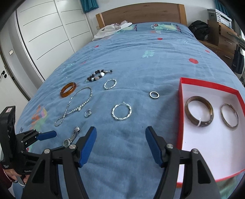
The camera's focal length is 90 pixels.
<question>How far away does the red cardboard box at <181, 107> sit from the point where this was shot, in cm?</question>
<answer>Looks like 14.4 cm.</answer>
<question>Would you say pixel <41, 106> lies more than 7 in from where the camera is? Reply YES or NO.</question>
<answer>YES</answer>
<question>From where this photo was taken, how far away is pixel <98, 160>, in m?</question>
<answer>I'd estimate 0.136 m.</answer>
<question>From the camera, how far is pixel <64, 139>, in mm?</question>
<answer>I'd say 185 mm.</answer>
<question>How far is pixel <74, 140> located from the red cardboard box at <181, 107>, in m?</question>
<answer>Around 0.226 m, point to point.</answer>
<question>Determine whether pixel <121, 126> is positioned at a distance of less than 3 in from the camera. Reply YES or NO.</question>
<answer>NO</answer>
